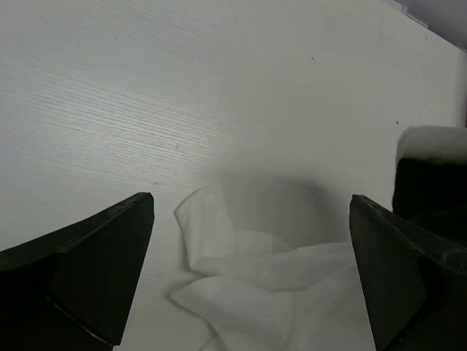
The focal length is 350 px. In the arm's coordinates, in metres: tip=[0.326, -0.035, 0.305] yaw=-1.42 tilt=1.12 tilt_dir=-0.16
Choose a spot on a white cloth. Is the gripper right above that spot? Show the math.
White cloth: pixel (285, 309)
Going straight down, the gripper lands at: (124, 208)
Offset right in the image ≈ 0.176 m
Offset up in the image ≈ -0.117 m
Image right, in the arm's axes = (cos(yaw), sin(yaw)) = (cos(-1.42), sin(-1.42)) = (0.150, -0.989)
Image up, in the arm's axes = (-sin(yaw), cos(yaw)) = (0.989, 0.150)
Move = offset right * image right + offset up * image up = 0.176 * (0.150, -0.989) + (-0.117) * (0.989, 0.150) = (-0.089, -0.192) m
New position = tip + move = (0.326, -0.035) + (-0.089, -0.192) = (0.237, -0.227) m
Length of the move = sqrt((-0.089)^2 + (-0.192)^2) = 0.212 m
Lined up (within 0.02 m)? 0.212 >= 0.02, so no
